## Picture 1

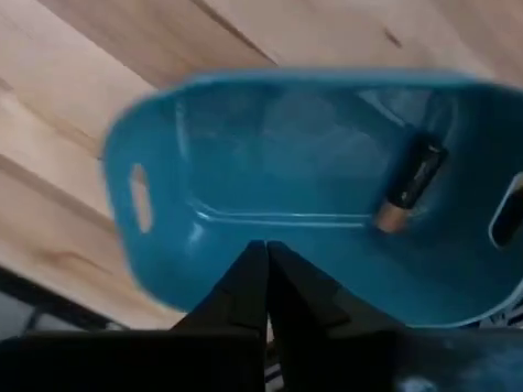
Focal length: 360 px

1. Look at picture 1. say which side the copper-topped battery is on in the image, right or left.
right
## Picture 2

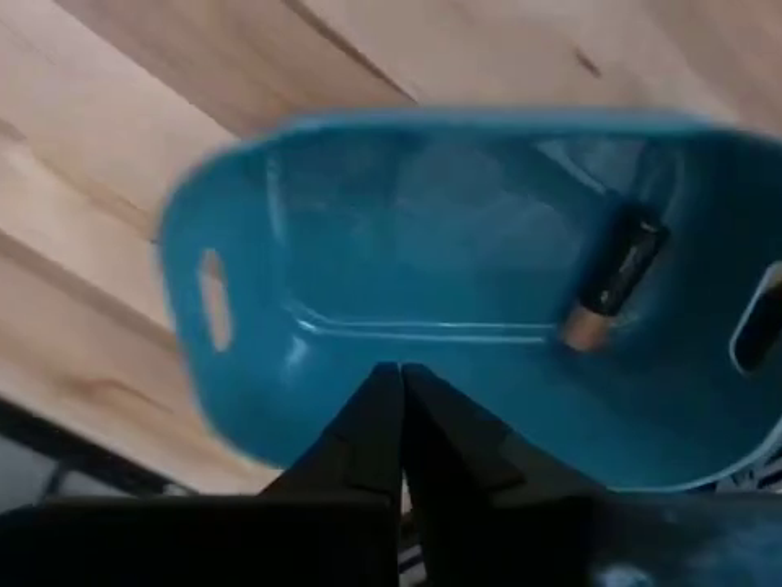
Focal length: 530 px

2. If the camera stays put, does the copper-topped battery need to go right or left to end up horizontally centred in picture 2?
left
